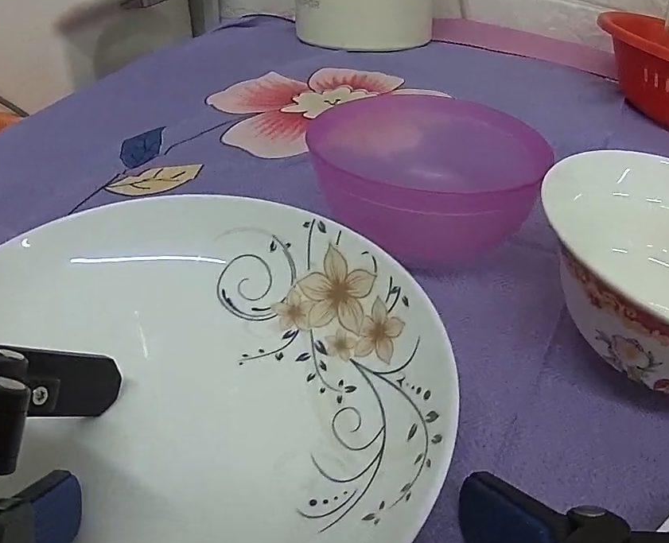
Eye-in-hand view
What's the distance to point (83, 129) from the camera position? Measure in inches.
14.4

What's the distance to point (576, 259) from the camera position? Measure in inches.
6.3

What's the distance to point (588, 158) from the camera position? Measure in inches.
8.2

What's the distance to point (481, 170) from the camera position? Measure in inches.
10.4

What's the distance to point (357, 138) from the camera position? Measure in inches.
10.3

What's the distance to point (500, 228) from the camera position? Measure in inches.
8.5

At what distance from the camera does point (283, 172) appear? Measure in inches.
11.8

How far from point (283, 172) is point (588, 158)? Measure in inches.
6.0

